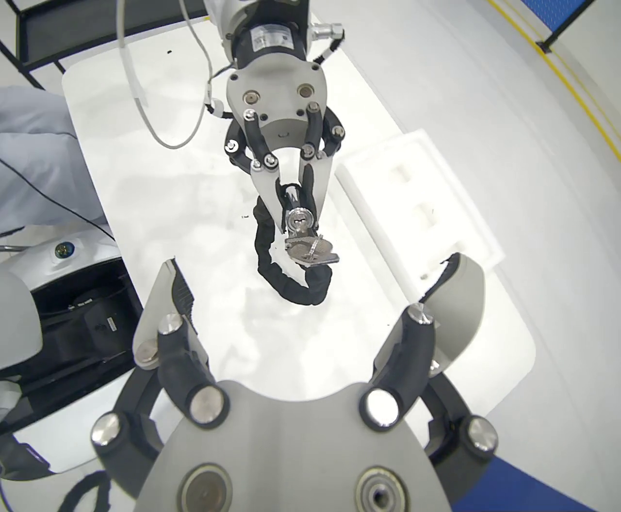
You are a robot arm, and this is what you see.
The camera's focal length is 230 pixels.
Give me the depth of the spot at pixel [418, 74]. Close to 1.351 meters.
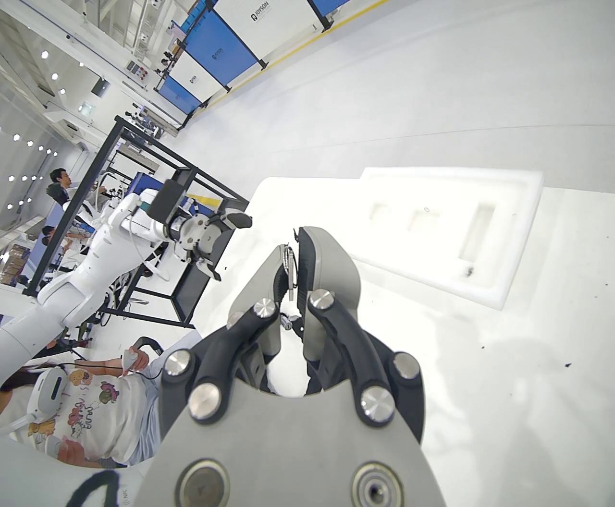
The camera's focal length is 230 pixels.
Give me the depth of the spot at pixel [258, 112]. Close to 2.862 meters.
